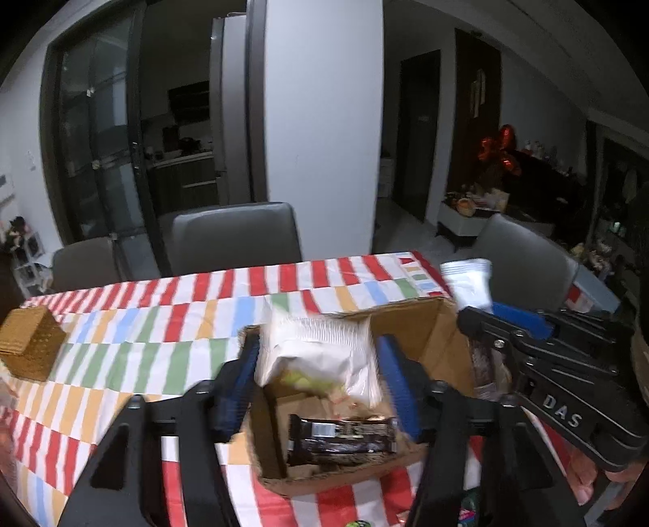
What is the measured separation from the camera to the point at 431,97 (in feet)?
6.608

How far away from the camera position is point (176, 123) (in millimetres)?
2459

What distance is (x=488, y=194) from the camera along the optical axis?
6.914ft

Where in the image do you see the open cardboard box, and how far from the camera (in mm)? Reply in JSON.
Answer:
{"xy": [426, 324], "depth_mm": 289}

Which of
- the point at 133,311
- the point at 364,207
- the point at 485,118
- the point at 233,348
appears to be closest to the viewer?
the point at 233,348

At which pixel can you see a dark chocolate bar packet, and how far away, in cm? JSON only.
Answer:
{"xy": [340, 440], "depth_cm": 23.6}

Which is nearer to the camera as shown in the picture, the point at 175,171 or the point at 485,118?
the point at 485,118

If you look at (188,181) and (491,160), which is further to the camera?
(188,181)

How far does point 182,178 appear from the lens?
8.911 ft

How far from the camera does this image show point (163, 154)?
2.672 meters

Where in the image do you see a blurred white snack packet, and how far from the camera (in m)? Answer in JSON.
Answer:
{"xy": [320, 360], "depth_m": 0.096}

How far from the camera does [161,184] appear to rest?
266.4 centimetres

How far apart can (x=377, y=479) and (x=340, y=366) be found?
24.4 cm

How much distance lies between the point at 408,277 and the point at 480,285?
1.381 ft

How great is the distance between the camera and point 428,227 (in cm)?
263.2

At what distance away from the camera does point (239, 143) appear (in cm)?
115.2

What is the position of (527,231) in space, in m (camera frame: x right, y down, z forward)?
(0.629, -0.135, 0.561)

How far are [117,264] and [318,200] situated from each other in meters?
1.025

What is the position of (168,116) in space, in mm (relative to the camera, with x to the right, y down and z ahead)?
(-2057, -2144, 2373)

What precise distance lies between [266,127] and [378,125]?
0.574 metres
